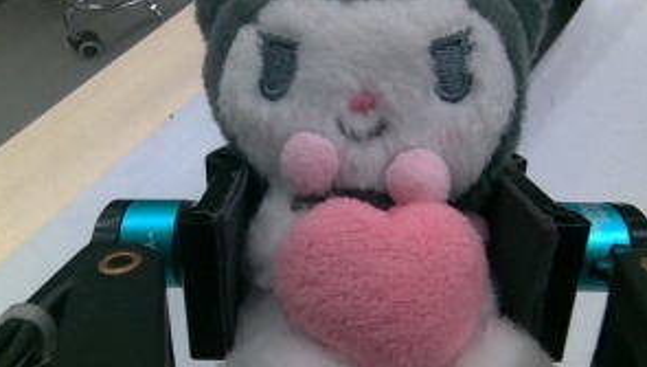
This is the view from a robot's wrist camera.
> Am I right that the plush toy at (365, 190) is closer to the camera than the point at (31, 190), or not? Write 1 for yes and 0 for no.
1
> Does the point at (1, 45) or the point at (292, 346) sit farther from the camera?
the point at (1, 45)
> Compare the point at (292, 352) with the point at (165, 190): which one is closer to the camera?
the point at (292, 352)
> Guess how far the point at (244, 163) is from the lens.
8.9 cm
> How much distance lies between the plush toy at (365, 190) and the point at (292, 346), point to point?
2.7 cm
> Estimate depth: the point at (474, 89).
7.8 cm
